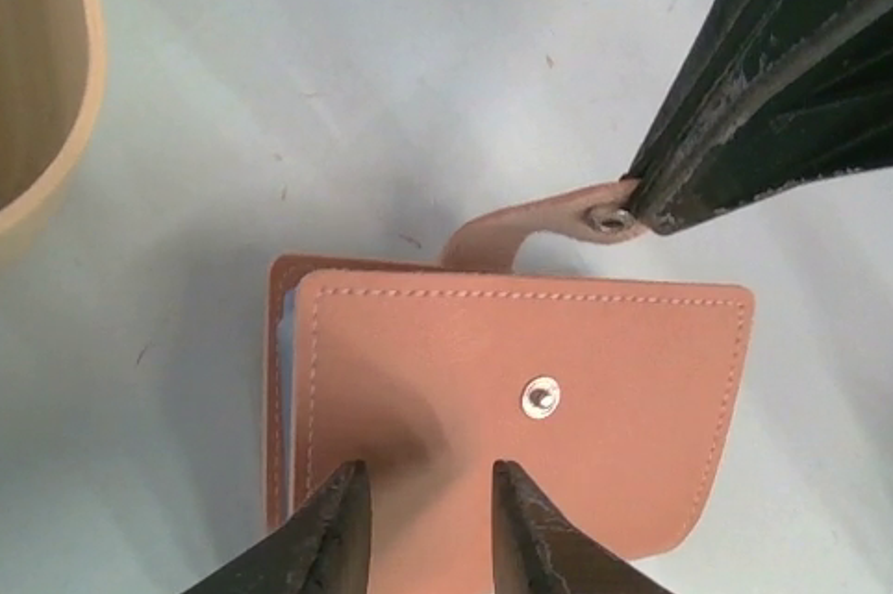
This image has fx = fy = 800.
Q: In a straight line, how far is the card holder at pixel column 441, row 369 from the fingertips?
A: Estimated at 2.1 centimeters.
